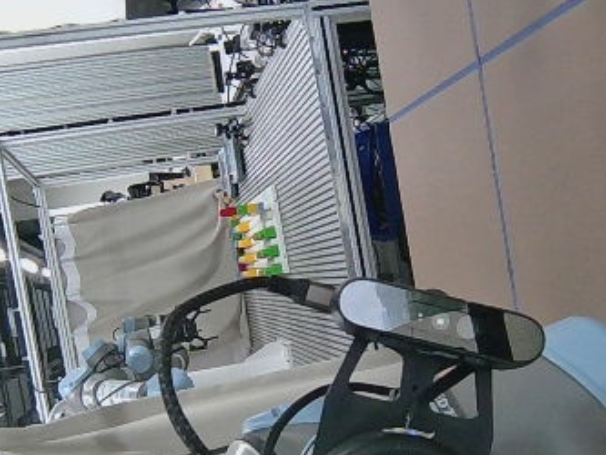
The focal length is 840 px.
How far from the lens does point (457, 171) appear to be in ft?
3.969

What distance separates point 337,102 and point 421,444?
186.0 centimetres

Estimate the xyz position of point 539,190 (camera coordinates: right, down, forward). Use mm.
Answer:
(274, -43, 977)

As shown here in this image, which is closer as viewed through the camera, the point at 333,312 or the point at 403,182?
the point at 333,312

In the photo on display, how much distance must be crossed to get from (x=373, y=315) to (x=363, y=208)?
181.5cm

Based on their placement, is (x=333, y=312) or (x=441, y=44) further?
(x=441, y=44)

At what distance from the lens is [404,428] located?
0.318 meters

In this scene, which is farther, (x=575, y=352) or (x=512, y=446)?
(x=575, y=352)

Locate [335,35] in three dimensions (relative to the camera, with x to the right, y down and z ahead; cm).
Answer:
(8.2, -47.5, 214.2)

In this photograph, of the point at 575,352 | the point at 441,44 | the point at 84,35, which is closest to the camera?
the point at 575,352

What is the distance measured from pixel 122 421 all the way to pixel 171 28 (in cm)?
99.7

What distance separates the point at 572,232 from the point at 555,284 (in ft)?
0.262

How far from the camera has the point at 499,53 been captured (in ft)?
3.363

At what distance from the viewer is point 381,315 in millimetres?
319

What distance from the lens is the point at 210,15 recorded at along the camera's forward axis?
2199 millimetres

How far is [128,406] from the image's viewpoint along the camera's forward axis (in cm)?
194.7

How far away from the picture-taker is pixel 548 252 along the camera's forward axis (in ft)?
3.212

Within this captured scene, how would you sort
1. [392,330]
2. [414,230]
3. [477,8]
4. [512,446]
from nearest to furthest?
1. [392,330]
2. [512,446]
3. [477,8]
4. [414,230]

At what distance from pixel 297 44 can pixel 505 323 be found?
200.0 centimetres

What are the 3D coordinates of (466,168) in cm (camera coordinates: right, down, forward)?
(22.8, -8.2, 117.8)

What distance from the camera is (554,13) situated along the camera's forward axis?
890 mm

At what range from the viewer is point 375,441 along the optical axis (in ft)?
1.003

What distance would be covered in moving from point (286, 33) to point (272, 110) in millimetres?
385
